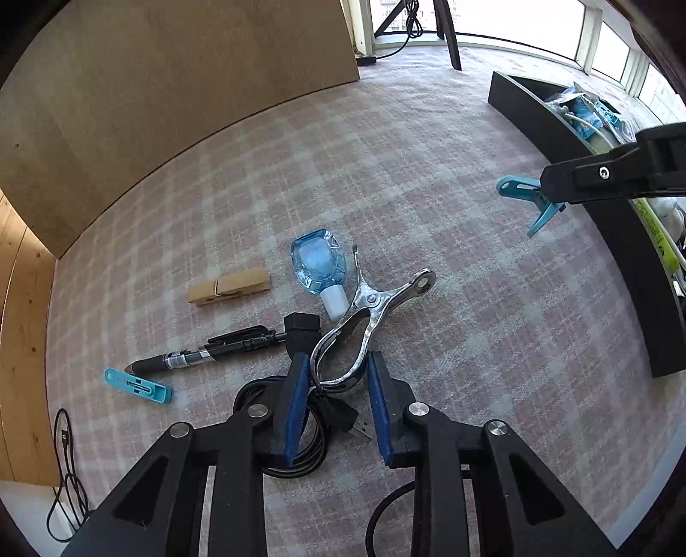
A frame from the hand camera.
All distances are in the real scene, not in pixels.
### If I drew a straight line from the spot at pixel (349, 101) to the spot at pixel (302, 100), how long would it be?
59 millimetres

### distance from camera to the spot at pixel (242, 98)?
230 millimetres

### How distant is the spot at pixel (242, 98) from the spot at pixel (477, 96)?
279 millimetres

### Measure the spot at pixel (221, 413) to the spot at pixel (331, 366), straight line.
74 millimetres

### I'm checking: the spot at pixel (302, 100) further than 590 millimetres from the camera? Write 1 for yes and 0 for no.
0

